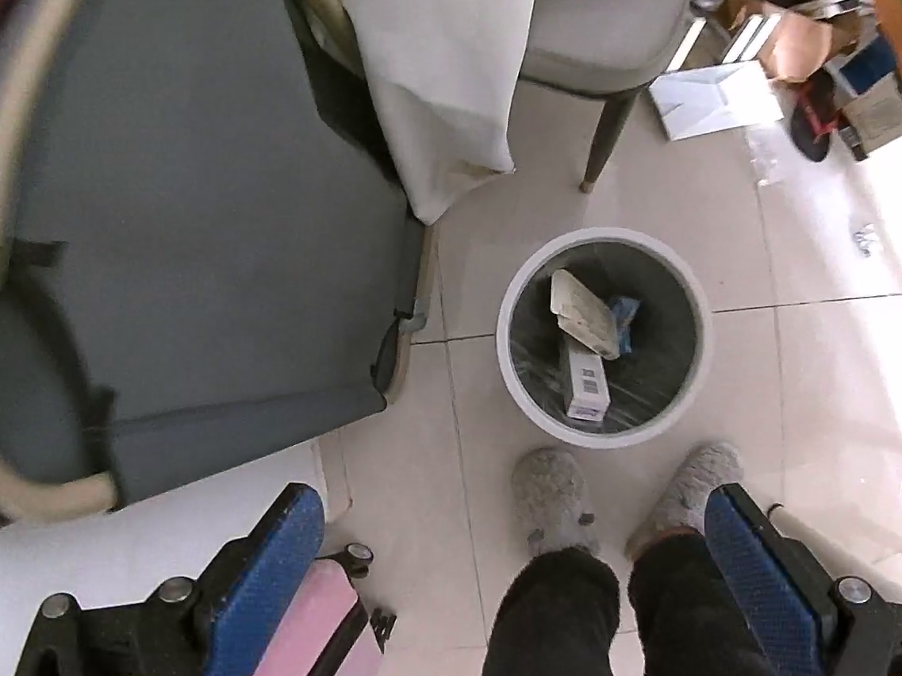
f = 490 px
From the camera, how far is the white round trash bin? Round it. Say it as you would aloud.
Twenty-four inches.

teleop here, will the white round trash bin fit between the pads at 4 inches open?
Nope.

